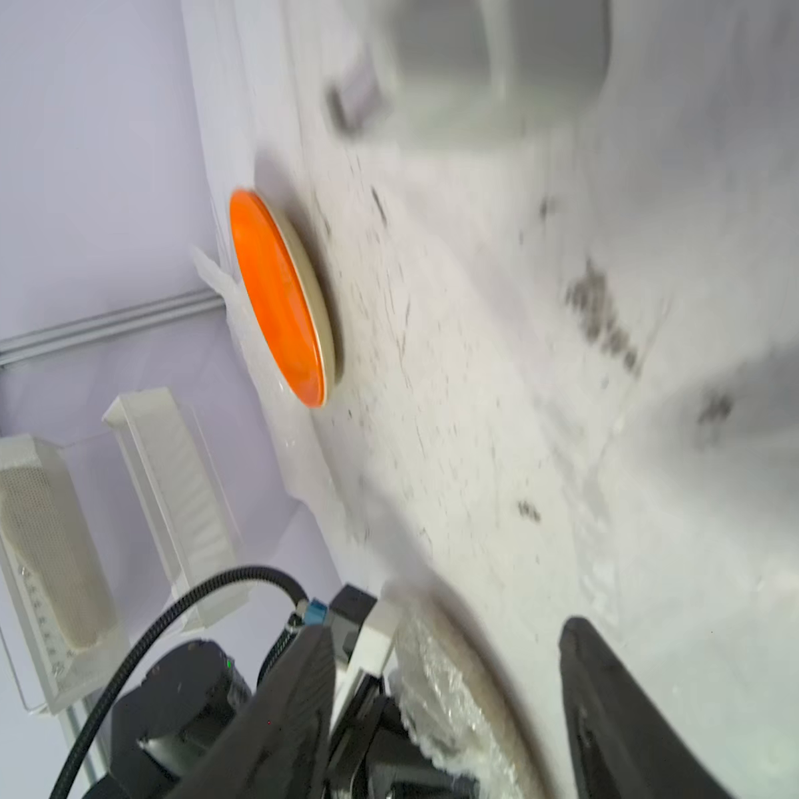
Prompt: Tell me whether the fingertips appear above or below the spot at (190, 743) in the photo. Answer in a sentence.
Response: The fingertips appear above the spot at (190, 743) in the photo.

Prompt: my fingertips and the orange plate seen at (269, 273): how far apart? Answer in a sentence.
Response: Measured from the fingertips, the orange plate seen at (269, 273) is 12.7 inches away.

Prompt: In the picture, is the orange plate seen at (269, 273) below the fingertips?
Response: No.

